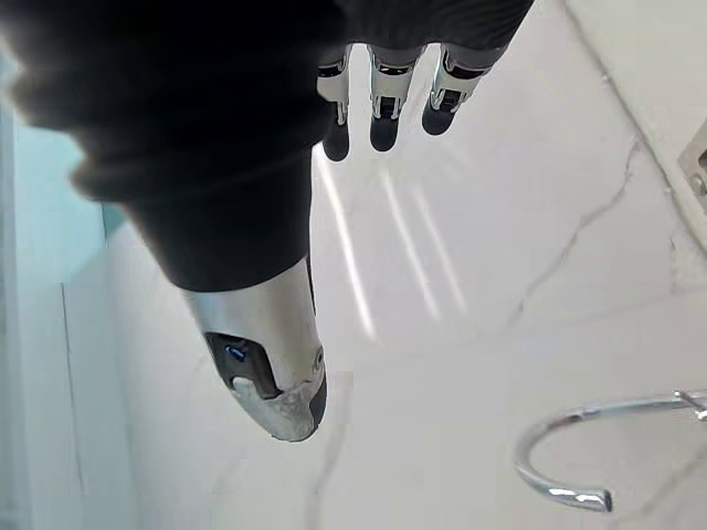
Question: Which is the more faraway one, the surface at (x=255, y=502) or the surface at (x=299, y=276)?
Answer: The surface at (x=255, y=502) lies farther out.

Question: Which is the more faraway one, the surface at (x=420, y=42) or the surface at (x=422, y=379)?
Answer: The surface at (x=422, y=379) lies farther out.

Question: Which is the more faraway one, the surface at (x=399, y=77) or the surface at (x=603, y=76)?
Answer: The surface at (x=603, y=76) lies farther out.

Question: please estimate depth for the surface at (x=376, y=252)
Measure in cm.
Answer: Approximately 73.9 centimetres.

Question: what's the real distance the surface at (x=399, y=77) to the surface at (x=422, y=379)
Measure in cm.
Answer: That's roughly 57.1 centimetres.

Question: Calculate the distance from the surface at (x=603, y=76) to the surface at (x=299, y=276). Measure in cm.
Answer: Roughly 64.5 centimetres in a straight line.

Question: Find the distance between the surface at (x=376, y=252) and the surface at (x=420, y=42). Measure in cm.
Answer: That's roughly 66.4 centimetres.

